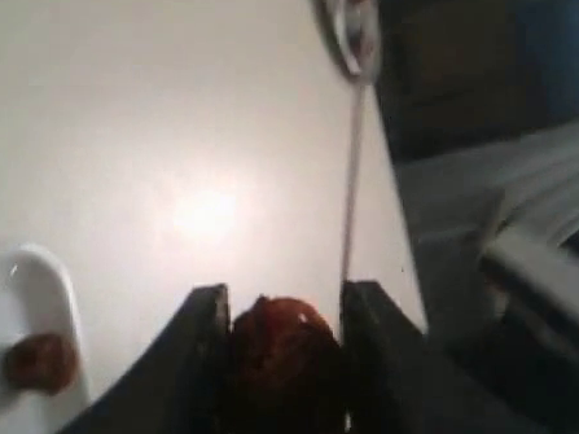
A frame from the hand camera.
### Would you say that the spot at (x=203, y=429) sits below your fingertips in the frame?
Yes.

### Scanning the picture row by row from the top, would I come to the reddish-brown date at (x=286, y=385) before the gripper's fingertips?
No.

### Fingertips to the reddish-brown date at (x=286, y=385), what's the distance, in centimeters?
1.6 centimeters.

